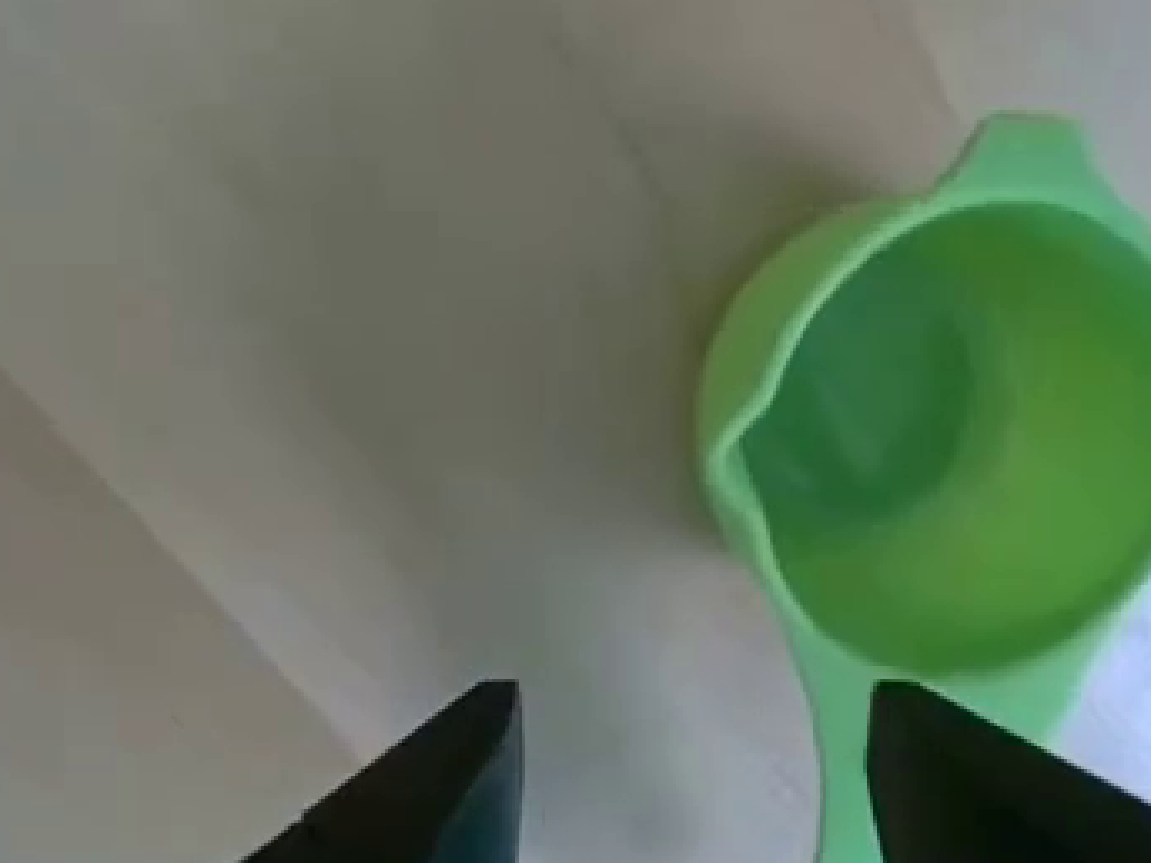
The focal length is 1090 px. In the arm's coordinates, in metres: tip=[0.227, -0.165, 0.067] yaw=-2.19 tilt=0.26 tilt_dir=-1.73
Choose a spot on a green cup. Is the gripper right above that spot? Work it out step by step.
Green cup: pixel (951, 416)
Going straight down, the gripper lands at: (569, 562)
Offset right in the image: about 0.057 m
Offset up in the image: about 0.023 m
Image right, in the arm's axes = (cos(yaw), sin(yaw)) = (cos(-2.19), sin(-2.19)) = (-0.580, -0.814)
Image up, in the arm's axes = (-sin(yaw), cos(yaw)) = (0.814, -0.580)
Move = offset right * image right + offset up * image up = 0.057 * (-0.580, -0.814) + 0.023 * (0.814, -0.580) = (-0.014, -0.060) m
New position = tip + move = (0.227, -0.165) + (-0.014, -0.060) = (0.213, -0.225) m
Distance to move = sqrt((-0.014)^2 + (-0.060)^2) = 0.062 m
Lined up (within 0.02 m)? 0.062 >= 0.02, so no
